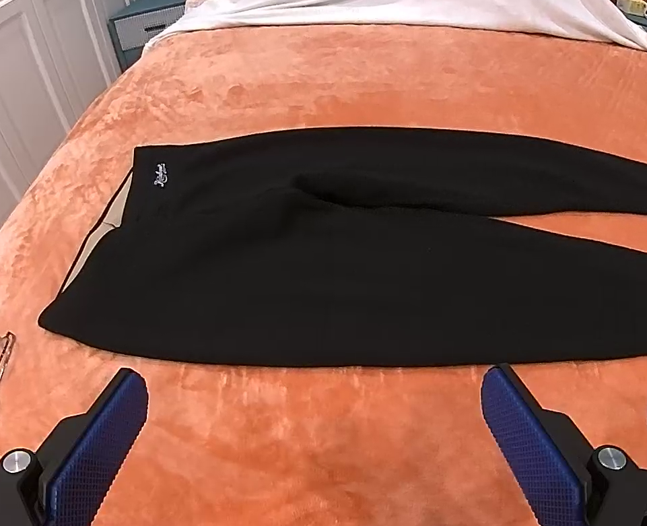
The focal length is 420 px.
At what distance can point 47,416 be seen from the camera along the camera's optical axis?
0.335 meters

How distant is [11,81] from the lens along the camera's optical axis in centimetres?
104.0

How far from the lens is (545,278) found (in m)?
0.396

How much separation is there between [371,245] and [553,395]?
0.241 metres

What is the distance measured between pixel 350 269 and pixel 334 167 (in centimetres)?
17.0

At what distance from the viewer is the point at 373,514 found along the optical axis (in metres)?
0.282

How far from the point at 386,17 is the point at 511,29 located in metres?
0.350

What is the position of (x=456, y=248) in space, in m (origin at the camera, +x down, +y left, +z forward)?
(-0.015, -0.142, 0.430)

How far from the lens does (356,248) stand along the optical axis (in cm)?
43.9

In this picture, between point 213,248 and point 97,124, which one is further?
point 97,124

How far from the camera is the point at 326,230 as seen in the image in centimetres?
45.7

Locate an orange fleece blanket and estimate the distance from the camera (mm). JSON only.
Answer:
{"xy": [314, 477], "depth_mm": 304}

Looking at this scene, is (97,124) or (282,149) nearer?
(282,149)

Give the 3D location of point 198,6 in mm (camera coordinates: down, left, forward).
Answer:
(-924, 449, 1251)

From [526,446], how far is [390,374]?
280mm

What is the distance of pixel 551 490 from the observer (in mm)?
72

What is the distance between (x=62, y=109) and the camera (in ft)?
4.433

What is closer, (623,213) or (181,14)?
(623,213)
